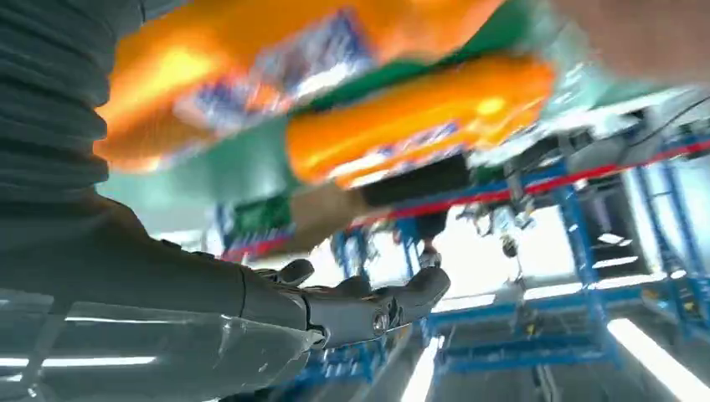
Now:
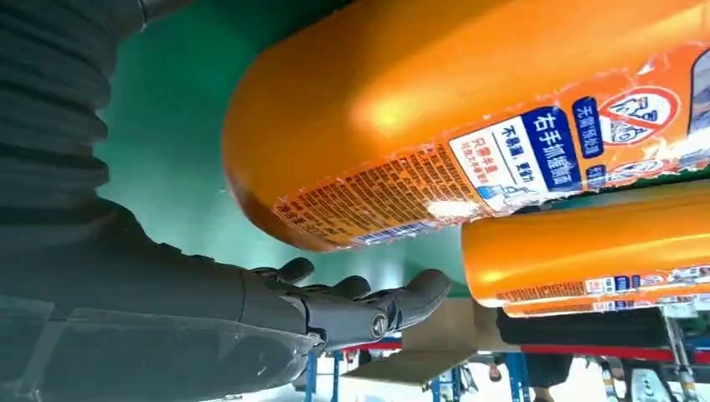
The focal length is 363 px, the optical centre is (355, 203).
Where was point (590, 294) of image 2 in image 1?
[370, 162]
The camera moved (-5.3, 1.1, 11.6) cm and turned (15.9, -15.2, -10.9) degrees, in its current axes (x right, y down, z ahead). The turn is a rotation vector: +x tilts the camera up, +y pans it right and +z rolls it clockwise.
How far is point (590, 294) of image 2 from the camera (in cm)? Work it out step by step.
Match in image 1: (370, 162)
Lens distortion: small
Without the rotation = (370, 162) rotated by (-15.9, 15.2, 10.9) degrees = (469, 277)
Disparity in x = 469 - 590 = -121 px
Pixels from centre = 469 - 355 = 114 px
Depth = (focal length * move right - pixels from centre * move ahead) / disparity = (363 * (-5.3) - 114 * 11.6) / (-121) = (-1923.9 - 1322.4) / (-121) = -3246.3 / (-121) = 26.8 cm
